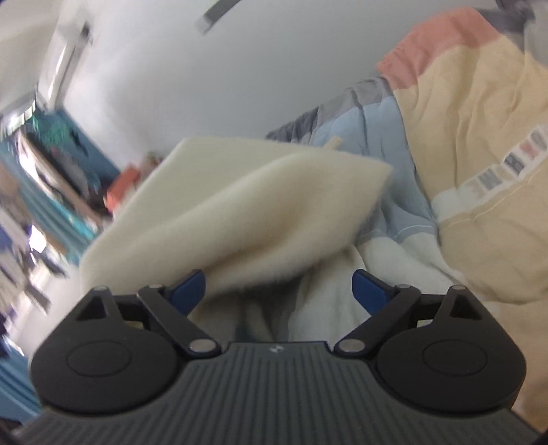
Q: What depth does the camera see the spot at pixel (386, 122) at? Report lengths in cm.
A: 30.3
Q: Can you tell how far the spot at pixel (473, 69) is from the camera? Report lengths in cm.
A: 21.8
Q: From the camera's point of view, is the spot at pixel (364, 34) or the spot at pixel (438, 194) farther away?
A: spot at pixel (364, 34)
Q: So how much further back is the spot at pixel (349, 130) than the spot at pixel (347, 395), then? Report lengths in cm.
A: 30.9
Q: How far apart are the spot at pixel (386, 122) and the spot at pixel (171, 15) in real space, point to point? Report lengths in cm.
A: 155.2
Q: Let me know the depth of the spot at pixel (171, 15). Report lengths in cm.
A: 111.2
